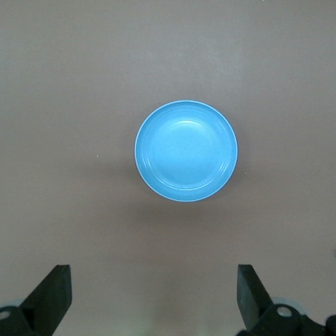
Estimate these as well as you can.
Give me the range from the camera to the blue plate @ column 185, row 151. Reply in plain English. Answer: The range from the camera to the blue plate @ column 185, row 151 is 55.9 centimetres.
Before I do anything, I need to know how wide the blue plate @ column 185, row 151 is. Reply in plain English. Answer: The real width of the blue plate @ column 185, row 151 is roughly 19.9 centimetres.
